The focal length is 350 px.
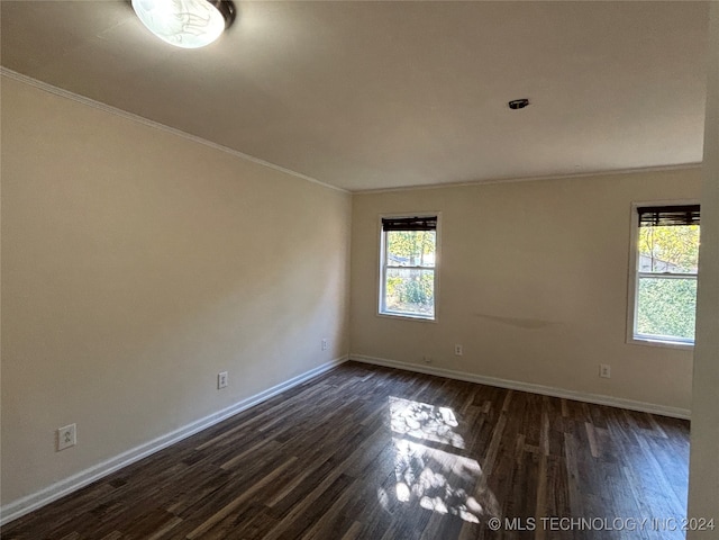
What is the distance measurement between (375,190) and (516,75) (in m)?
3.10

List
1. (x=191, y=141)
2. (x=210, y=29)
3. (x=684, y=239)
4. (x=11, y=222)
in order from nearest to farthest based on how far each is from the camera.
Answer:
(x=210, y=29) → (x=11, y=222) → (x=191, y=141) → (x=684, y=239)

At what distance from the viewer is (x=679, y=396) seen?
3.37 meters

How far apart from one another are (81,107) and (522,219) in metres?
4.05

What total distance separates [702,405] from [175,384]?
3003mm

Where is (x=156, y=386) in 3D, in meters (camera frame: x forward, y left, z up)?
(2.61, 1.51, -0.87)

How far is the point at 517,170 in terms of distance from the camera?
3631mm

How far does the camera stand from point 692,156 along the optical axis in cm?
305

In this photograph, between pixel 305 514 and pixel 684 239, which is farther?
pixel 684 239

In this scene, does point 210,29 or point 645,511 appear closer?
point 210,29

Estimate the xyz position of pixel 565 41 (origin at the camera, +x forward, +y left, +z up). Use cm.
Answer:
(150, -88, 98)

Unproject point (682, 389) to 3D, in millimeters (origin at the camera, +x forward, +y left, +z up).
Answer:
(3350, -3091, -1145)

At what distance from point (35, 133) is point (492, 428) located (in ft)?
12.6

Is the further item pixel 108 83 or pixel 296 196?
pixel 296 196

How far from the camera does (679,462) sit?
2.57 m

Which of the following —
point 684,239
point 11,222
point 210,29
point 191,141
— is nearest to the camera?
point 210,29

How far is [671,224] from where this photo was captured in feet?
11.2

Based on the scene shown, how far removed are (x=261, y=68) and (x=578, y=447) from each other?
345cm

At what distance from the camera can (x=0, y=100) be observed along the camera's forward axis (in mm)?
1822

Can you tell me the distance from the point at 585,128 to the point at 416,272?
260cm

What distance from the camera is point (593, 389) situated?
3703mm

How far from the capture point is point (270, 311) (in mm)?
3635

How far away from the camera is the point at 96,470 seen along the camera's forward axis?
7.38 ft
